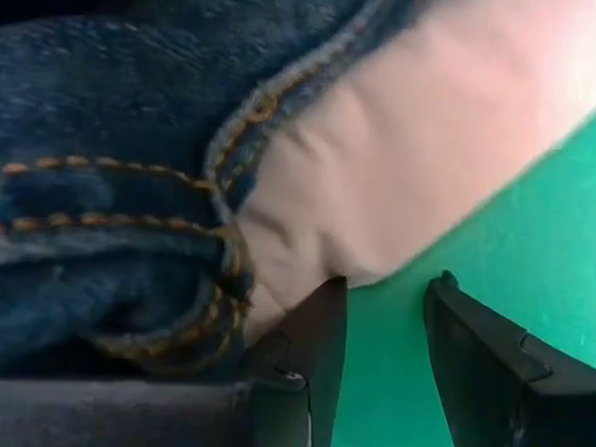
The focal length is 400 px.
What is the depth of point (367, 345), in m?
0.112
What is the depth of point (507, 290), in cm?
11.3
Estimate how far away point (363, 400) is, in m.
0.111
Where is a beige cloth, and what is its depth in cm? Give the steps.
Position in the image: (427, 128)
Edges: (389, 44), (502, 187)
Apparent size = sqrt((502 - 389)**2 + (187 - 44)**2) = 182 px
Real size ~ 4.9 cm
Depth = focal length * real size / apparent size = 400 * 4.9 / 182 = 10.8 cm
